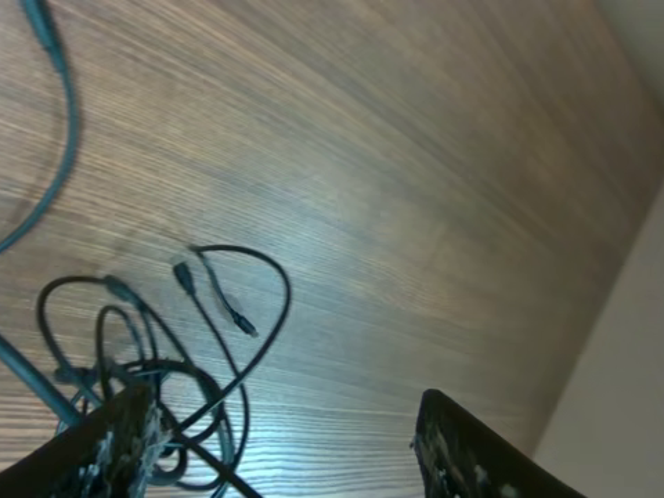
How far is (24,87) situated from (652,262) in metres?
0.861

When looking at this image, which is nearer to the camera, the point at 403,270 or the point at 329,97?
the point at 329,97

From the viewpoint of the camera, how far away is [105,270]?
284 millimetres

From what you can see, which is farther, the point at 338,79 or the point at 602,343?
the point at 602,343

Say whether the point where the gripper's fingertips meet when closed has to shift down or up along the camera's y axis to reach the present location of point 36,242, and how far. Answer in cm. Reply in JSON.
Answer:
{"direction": "up", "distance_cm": 3.8}

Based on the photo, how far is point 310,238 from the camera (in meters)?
0.378

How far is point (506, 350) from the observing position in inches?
24.89

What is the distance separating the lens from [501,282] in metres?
0.573

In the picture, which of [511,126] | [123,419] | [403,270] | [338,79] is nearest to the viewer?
[123,419]

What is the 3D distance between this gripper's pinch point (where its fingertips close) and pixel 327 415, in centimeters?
38.5

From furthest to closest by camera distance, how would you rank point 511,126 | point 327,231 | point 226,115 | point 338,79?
point 511,126, point 327,231, point 338,79, point 226,115

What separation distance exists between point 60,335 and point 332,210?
225 mm

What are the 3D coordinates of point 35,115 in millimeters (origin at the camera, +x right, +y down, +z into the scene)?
(-166, -75, 236)

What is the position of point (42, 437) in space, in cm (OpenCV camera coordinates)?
(-19.9, 13.0, 28.9)

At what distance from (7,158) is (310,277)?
23.7 cm

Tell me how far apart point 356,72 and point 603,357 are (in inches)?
26.11

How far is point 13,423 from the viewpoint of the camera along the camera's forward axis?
0.275m

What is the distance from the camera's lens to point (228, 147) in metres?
0.311

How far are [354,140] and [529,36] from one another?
0.787ft

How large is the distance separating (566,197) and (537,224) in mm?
65

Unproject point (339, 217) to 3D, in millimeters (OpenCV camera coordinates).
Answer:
(6, -27, 390)

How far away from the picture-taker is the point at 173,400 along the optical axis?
343 mm

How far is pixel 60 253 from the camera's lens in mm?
264

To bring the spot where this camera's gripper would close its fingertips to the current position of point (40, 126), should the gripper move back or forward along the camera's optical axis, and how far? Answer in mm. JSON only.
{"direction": "forward", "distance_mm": 145}

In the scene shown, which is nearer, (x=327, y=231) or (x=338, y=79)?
(x=338, y=79)

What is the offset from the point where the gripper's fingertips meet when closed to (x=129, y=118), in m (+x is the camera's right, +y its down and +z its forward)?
(-0.116, -0.115, 0.172)

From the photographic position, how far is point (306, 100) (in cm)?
33.8
